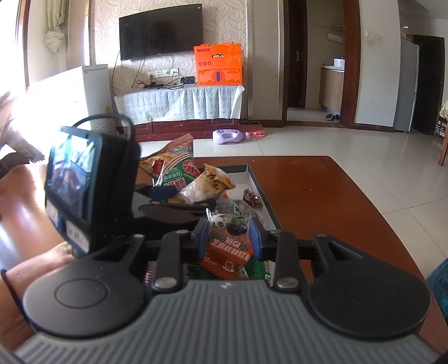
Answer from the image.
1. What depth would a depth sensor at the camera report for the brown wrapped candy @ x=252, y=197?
34 centimetres
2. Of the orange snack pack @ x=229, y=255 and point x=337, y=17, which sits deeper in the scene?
point x=337, y=17
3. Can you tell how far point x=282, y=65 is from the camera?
199 centimetres
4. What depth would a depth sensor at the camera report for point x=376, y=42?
179 centimetres
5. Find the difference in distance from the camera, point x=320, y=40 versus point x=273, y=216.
260 centimetres
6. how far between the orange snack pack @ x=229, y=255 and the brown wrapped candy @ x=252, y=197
18 centimetres
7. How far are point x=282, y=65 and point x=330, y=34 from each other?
198 centimetres
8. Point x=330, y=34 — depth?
280 centimetres
